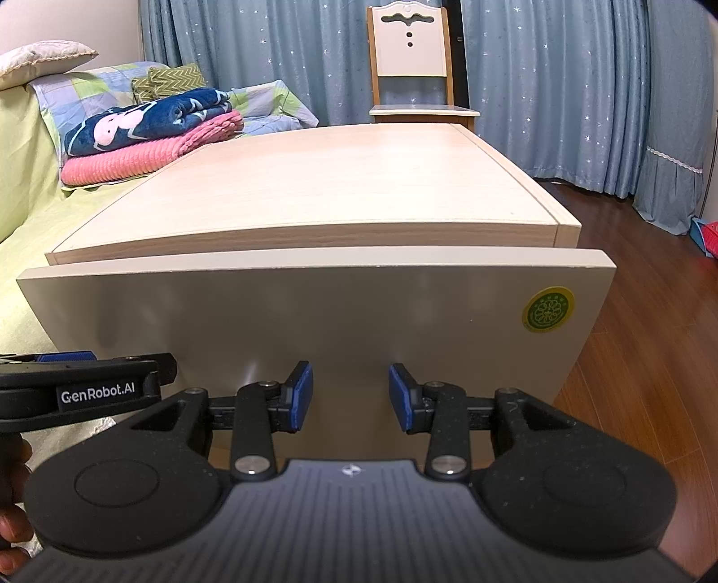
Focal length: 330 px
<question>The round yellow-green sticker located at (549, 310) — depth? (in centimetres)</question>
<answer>12.2 cm.</answer>
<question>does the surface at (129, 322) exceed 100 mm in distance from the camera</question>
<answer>Yes.</answer>
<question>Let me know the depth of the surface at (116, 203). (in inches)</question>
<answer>10.4 in.</answer>
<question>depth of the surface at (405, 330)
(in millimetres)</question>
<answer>133 mm.</answer>
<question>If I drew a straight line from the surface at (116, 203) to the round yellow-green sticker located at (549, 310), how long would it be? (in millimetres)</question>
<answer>359 mm.</answer>
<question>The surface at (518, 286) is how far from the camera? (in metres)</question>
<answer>0.117 m.</answer>
